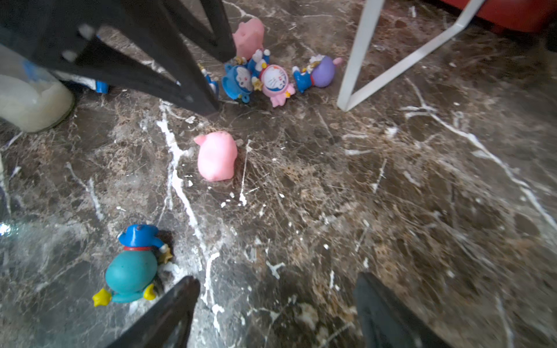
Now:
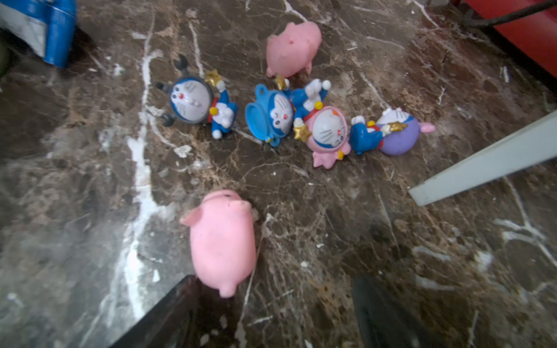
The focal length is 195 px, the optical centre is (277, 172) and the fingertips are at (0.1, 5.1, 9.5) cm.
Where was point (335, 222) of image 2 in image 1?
[291, 134]
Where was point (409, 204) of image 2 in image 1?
[339, 113]
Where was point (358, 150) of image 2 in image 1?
[300, 89]
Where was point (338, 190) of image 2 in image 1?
[291, 117]
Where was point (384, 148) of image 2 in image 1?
[315, 83]
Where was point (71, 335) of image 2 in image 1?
[153, 217]
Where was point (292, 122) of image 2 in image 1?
[250, 80]
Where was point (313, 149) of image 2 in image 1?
[269, 95]
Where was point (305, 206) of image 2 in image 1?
[271, 130]
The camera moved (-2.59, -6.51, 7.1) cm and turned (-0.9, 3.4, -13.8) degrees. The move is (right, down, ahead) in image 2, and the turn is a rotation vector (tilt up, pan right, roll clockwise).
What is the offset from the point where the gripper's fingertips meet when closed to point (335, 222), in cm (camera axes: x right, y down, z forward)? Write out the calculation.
Same point in image 1: (291, 134)
Lens distortion: small
Corrected for the turn = (291, 134) rotated by (0.9, -3.4, 13.8) degrees = (289, 134)
Parallax in y = 134 - 222 = -88 px
Pixels from centre = 134 - 172 = -38 px
Depth = (focal length · move down - pixels from centre · move ahead) / parallax = (195 · (-6.51) - (-38) · 7.1) / (-88) = (-1269.45 - (-269.8)) / (-88) = -999.65 / (-88) = 11.4 cm
Right of the camera = (x - centre x) · depth / focal length = (335 - 277) · 11.4 / 195 = 3.4 cm
Down from the camera = (y - centre y) · depth / focal length = (222 - 172) · 11.4 / 195 = 2.9 cm
Offset = (right, down, depth) - fingertips = (3.4, 2.9, 11.4) - (0.1, 5.1, 9.5) = (3.3, -2.2, 1.9) cm
Would closing now pinch that exact spot? no
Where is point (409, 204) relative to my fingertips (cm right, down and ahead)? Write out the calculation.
Same point in image 1: (339, 113)
Lens distortion: small, but non-square pixels can throw off triangulation
Depth ≈ 13.3 cm
Right of the camera = (x - centre x) · depth / focal length = (409 - 277) · 13.3 / 195 = 9.0 cm
Down from the camera = (y - centre y) · depth / focal length = (204 - 172) · 13.3 / 195 = 2.2 cm
Offset = (right, down, depth) - fingertips = (9.0, 2.2, 13.3) - (0.1, 5.1, 9.5) = (8.9, -2.9, 3.8) cm
Would closing now pinch that exact spot? no
